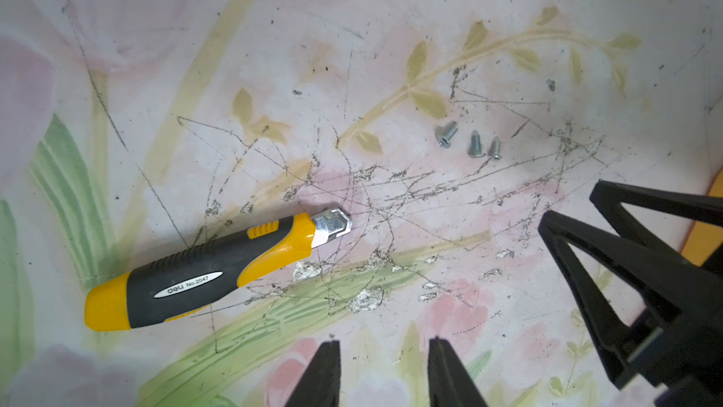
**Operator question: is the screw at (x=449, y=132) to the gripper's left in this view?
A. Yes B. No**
B

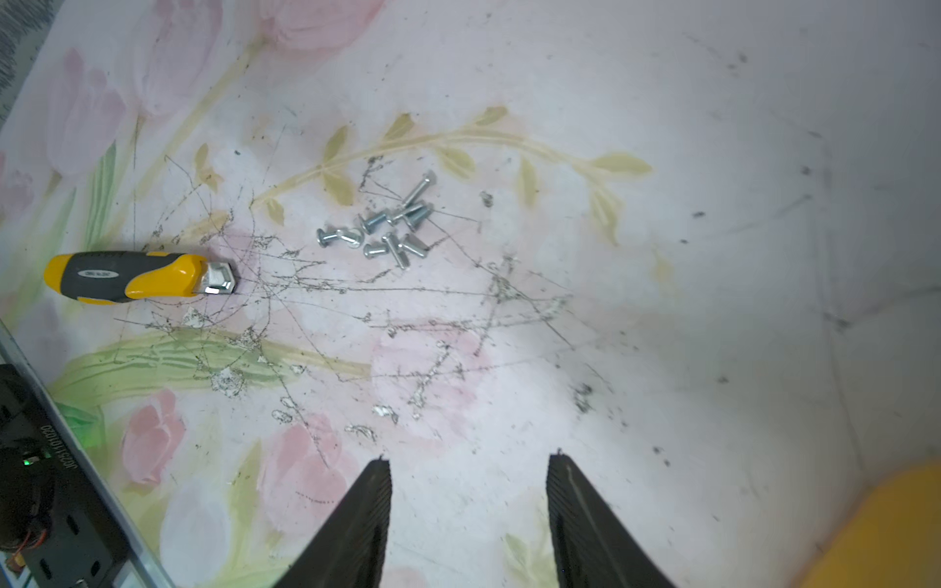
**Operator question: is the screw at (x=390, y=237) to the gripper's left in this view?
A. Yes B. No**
A

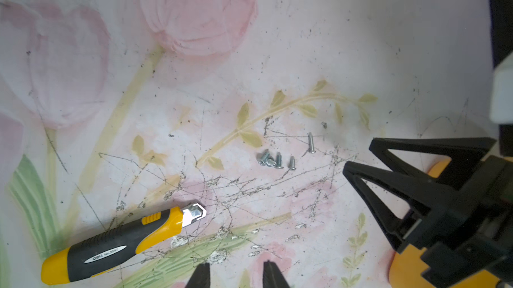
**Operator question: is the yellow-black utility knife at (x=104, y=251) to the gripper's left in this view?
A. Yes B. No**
A

